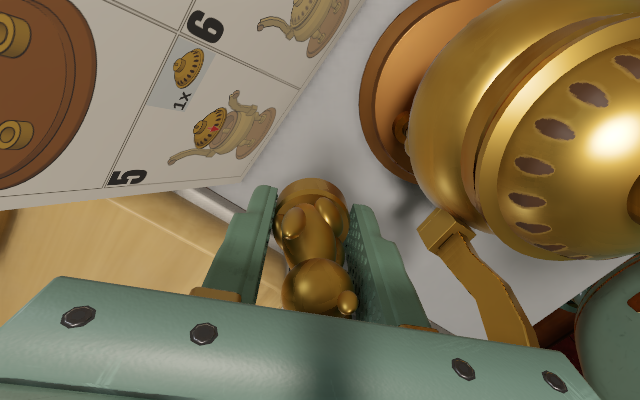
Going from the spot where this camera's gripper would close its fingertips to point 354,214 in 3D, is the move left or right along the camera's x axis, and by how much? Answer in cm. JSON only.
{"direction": "right", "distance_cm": 2.0}

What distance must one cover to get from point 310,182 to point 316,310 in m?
0.062

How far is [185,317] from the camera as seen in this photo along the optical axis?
2.24 inches

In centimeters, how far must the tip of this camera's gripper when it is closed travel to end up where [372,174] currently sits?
17.7

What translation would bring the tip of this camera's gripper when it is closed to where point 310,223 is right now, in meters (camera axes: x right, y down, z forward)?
(0.000, 0.003, -0.033)

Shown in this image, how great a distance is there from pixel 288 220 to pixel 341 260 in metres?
0.031

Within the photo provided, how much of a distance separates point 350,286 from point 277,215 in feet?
0.154

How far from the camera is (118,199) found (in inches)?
10.29

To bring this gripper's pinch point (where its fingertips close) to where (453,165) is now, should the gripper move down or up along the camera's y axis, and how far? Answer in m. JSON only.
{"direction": "up", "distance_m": 0.025}

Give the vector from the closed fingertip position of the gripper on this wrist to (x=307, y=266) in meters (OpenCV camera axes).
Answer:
(0.000, 0.017, -0.046)

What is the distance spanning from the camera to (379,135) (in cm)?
28.0

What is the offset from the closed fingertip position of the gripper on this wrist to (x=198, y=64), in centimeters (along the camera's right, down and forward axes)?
(-6.2, -8.0, 1.6)

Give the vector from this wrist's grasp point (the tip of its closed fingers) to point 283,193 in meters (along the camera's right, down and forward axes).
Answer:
(-0.013, -0.009, -0.008)

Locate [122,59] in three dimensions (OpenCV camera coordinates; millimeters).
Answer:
(-87, -62, 136)

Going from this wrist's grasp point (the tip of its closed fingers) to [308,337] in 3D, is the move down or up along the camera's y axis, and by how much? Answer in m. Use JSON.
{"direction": "down", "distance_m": 0.020}

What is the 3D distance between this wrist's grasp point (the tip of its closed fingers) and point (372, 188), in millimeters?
182

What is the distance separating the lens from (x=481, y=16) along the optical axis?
0.518 ft

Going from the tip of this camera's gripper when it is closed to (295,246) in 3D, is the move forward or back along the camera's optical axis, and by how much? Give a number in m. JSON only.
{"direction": "back", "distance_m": 0.037}

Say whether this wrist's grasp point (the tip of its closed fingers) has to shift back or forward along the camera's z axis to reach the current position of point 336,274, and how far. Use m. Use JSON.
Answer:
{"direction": "back", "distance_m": 0.048}

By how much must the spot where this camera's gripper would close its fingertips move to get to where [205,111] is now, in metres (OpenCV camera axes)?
(-0.070, -0.063, 0.047)
